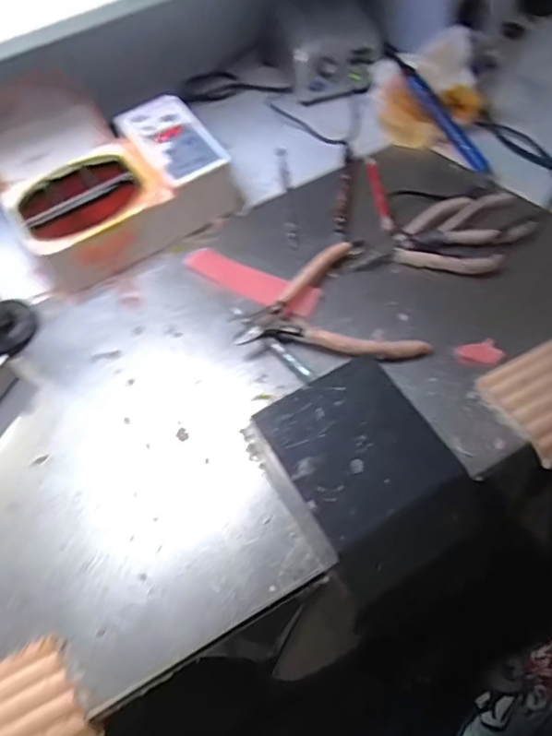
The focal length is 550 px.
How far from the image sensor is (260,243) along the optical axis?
1.706ft

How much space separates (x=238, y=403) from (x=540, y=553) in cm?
37.1

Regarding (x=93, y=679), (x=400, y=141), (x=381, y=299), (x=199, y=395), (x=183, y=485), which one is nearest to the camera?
(x=93, y=679)

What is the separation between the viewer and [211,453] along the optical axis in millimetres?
399

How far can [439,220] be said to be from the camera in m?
0.499

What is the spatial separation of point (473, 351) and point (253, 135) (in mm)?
349

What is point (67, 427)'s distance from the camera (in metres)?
0.422

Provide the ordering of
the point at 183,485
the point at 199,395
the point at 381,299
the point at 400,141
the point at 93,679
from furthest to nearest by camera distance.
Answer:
the point at 400,141 > the point at 381,299 > the point at 199,395 > the point at 183,485 > the point at 93,679

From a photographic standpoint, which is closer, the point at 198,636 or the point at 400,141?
the point at 198,636

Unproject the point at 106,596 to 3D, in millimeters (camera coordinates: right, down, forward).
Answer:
(-109, 146, 352)

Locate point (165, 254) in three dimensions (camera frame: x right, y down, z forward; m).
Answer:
(-0.103, -0.107, 0.515)

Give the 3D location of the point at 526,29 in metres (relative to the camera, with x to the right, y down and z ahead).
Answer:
(0.318, -0.431, 0.698)

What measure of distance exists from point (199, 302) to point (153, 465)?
0.150 meters

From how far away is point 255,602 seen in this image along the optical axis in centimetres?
34.4

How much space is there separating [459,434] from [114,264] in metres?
0.332

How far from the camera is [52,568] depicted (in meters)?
0.366

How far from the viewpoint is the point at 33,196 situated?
1.653ft

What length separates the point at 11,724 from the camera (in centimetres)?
31.3

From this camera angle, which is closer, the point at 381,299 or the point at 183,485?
the point at 183,485

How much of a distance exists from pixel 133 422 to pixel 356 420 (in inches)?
7.35

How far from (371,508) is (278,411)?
0.075m

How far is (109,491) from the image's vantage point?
39.0cm

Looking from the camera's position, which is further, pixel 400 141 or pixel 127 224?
pixel 400 141
